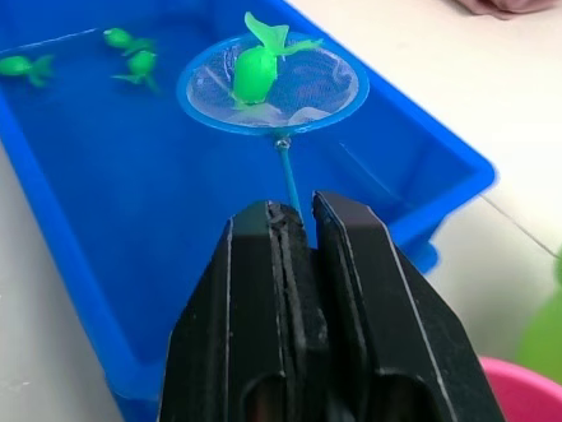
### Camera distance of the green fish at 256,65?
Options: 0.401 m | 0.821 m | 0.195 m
0.195 m

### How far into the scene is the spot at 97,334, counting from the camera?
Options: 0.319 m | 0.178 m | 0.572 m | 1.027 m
0.178 m

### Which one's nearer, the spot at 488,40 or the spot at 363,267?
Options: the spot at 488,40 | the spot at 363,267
the spot at 363,267

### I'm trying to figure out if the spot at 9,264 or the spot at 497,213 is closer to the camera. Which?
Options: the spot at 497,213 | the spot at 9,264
the spot at 9,264

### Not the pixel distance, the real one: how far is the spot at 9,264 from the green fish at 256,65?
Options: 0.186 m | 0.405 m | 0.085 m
0.186 m

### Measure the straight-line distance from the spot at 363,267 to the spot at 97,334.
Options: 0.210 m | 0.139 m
0.139 m

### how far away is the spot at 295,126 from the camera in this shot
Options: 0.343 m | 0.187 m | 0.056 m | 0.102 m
0.187 m

